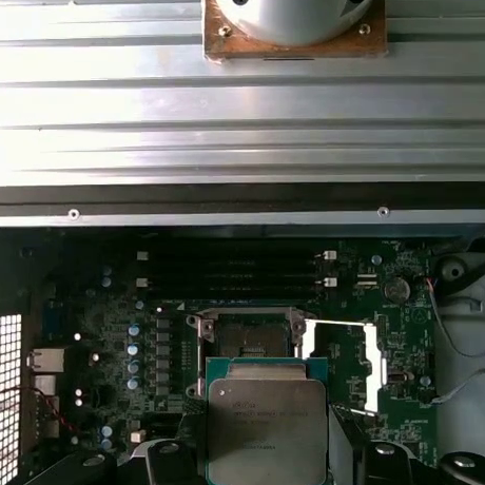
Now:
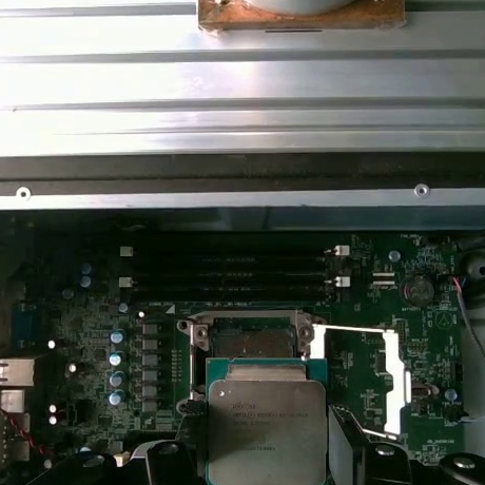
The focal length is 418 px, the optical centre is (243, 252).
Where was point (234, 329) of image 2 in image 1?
[236, 324]
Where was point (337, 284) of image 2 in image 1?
[326, 284]
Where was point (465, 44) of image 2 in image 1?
[440, 72]
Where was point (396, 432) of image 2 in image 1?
[374, 410]
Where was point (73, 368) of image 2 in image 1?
[96, 357]
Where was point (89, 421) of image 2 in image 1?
[109, 403]
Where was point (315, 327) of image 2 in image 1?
[307, 321]
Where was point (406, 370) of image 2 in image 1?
[383, 358]
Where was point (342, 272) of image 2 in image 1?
[330, 274]
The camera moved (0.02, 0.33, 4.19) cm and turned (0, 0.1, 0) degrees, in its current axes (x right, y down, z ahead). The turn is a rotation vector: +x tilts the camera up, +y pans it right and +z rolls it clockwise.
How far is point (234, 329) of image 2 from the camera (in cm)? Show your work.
In image 1: (236, 324)
Lens distortion: small
Without the rotation = (236, 324) rotated by (0, -0.1, 0) degrees = (235, 324)
Parallax in y = 324 - 329 = -5 px, too small to triangulate
Estimated depth ≈ 28.5 cm
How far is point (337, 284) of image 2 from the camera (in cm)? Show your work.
In image 1: (326, 284)
Lens distortion: small
Without the rotation = (326, 284) rotated by (0, -0.1, 0) degrees = (325, 284)
Parallax in x = 325 - 337 = -12 px
Pixels from centre = 325 - 243 = 82 px
Depth = (focal length · move right - pixels from centre · move ahead) / parallax = (418 · 0.02 - 82 · 4.19) / (-12) = (8.36 - 343.58) / (-12) = -335.22 / (-12) = 27.9 cm
